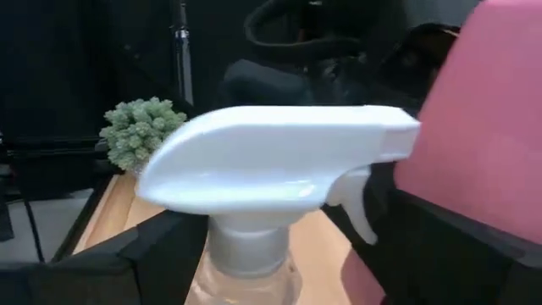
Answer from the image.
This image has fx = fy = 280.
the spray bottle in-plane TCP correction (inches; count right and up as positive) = [-1, 1]
